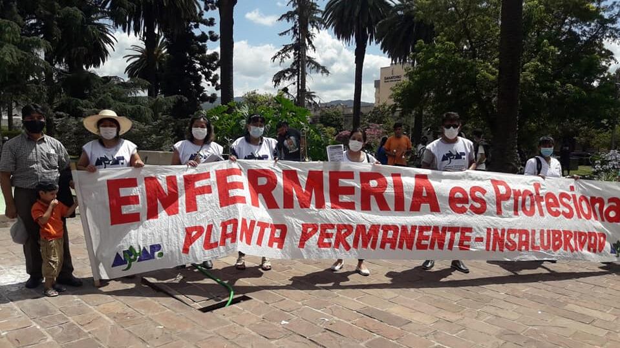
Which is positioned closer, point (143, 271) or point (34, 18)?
point (143, 271)

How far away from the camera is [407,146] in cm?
958

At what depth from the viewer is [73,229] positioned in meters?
7.19

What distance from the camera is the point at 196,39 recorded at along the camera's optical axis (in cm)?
3084

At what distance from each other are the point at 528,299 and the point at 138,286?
12.8 feet

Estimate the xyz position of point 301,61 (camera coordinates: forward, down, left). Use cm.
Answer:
(2839, -703, 52)

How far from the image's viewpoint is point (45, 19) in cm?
1822

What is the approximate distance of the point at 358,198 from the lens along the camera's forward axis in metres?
5.07

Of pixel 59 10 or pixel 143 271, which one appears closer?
pixel 143 271

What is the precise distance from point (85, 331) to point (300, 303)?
1.78 m

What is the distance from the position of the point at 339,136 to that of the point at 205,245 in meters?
7.68

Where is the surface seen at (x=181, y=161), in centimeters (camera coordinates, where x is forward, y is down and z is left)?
(508, -14, 143)

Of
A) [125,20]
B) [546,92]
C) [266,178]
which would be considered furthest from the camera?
[125,20]

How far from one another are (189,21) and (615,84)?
77.9 ft

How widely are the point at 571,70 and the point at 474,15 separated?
4.47m

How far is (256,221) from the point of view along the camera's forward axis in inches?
187

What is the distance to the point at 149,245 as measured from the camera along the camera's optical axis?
14.7 feet

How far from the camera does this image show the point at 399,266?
18.2ft

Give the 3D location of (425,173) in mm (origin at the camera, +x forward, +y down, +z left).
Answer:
(5230, -7, -1318)

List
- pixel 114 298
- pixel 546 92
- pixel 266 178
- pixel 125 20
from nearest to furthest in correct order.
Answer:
pixel 114 298 → pixel 266 178 → pixel 546 92 → pixel 125 20

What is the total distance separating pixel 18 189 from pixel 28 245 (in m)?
0.54

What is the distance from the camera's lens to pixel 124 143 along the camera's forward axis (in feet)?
15.7

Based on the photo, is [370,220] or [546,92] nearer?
[370,220]
